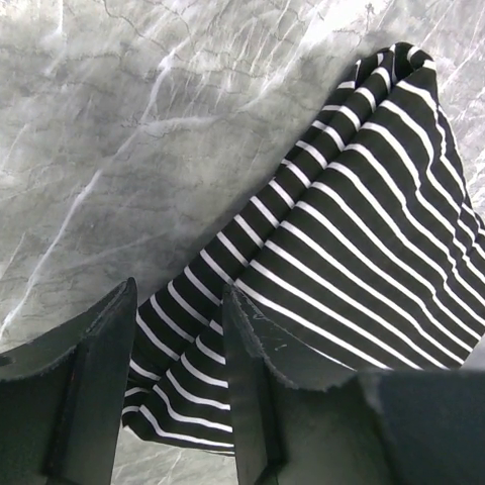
Input: The gripper must shift which way to line up with the striped fabric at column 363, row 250, left or right? Reply in plain English.
Output: For the striped fabric, it's right.
Input: If we only count the gripper's forward direction, how far is the striped fabric from the fingertips? Reply in plain English.
Output: About 1.1in, forward only.
